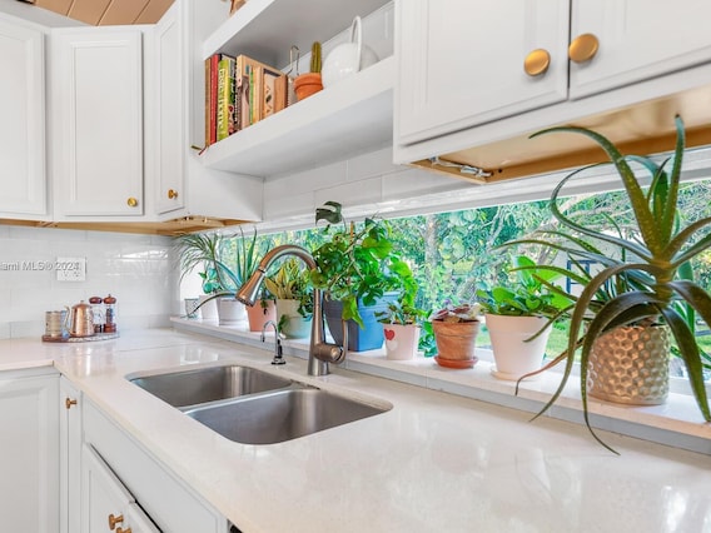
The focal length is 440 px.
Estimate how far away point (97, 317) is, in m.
2.186
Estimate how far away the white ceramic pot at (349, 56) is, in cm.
115.1
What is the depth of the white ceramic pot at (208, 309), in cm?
235.5
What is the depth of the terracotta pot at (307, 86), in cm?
129.4
